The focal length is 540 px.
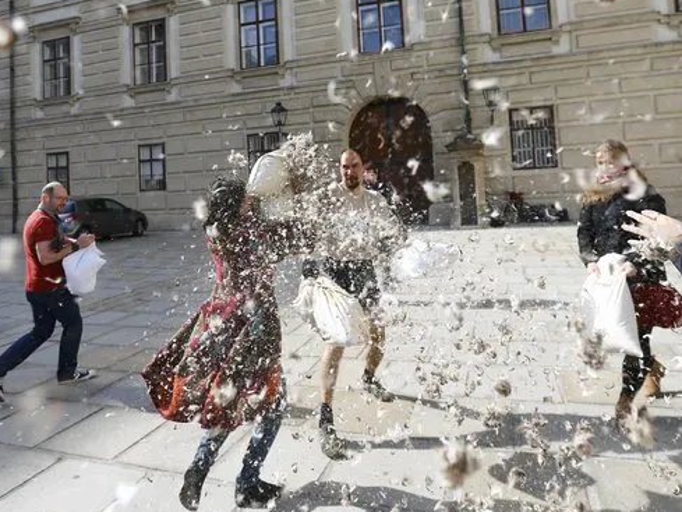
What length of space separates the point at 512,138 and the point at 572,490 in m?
14.8

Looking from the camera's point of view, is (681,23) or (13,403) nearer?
(13,403)

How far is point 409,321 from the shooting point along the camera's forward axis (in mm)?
6285

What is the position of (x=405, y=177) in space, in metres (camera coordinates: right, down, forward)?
(2.10, -2.58, 17.81)

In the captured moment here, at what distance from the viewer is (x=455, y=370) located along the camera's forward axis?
4.67 metres

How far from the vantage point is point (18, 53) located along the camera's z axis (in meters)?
20.7

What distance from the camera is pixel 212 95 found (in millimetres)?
18340

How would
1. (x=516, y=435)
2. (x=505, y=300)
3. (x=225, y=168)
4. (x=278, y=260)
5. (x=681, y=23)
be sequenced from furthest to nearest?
1. (x=225, y=168)
2. (x=681, y=23)
3. (x=505, y=300)
4. (x=516, y=435)
5. (x=278, y=260)

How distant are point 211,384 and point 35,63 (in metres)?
22.9

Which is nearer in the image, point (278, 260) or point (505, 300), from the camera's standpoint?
point (278, 260)

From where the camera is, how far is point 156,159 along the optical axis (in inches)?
766

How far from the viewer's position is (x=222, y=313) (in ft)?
9.00

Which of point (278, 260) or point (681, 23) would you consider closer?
point (278, 260)

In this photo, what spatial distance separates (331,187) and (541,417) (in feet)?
6.81

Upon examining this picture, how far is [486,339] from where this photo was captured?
548 centimetres

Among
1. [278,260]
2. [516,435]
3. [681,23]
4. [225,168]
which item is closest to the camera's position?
[278,260]

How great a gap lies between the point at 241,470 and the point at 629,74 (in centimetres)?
1615

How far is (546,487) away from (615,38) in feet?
51.9

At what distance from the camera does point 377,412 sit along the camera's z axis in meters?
3.82

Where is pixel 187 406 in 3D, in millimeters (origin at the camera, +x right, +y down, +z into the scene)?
(-781, 764, 2705)

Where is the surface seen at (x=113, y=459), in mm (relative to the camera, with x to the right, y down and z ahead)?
(-1374, 1229, 3199)

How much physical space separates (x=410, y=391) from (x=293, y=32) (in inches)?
622

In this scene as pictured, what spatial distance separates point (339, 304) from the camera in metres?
3.12
